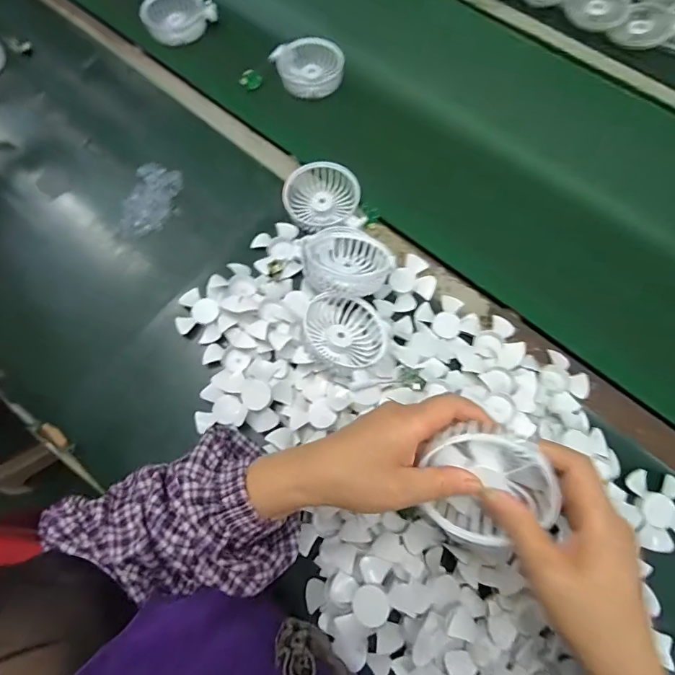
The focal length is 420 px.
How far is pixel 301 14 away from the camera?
2.283 feet

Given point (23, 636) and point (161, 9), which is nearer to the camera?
point (23, 636)

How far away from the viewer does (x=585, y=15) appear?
655 millimetres

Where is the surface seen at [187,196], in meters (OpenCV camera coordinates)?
(-0.194, -0.183, 0.546)

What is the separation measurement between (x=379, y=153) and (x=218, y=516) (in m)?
0.767

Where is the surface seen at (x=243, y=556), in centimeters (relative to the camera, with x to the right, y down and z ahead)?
(-6.5, 15.2, 29.2)

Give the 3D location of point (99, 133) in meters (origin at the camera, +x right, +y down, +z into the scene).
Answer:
(-0.332, -0.284, 0.589)

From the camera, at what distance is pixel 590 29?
0.659m

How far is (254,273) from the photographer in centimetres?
50.8

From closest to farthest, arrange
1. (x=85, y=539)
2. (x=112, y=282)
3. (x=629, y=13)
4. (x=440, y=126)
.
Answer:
(x=85, y=539) < (x=112, y=282) < (x=629, y=13) < (x=440, y=126)

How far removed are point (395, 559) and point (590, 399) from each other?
10.79 inches

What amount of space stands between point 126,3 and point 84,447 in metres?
0.741

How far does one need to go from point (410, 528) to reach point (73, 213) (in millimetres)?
560

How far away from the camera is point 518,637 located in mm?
339

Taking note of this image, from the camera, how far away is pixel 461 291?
0.498 metres

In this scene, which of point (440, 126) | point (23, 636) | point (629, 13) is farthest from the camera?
point (440, 126)

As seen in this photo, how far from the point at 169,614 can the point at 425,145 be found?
848 millimetres

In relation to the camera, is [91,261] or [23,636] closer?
[23,636]

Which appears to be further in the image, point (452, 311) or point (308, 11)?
point (308, 11)

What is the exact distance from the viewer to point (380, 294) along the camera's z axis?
490 mm

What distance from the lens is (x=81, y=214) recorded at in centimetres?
55.2

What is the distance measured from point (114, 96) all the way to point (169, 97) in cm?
9.0

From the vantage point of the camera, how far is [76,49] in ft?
2.142
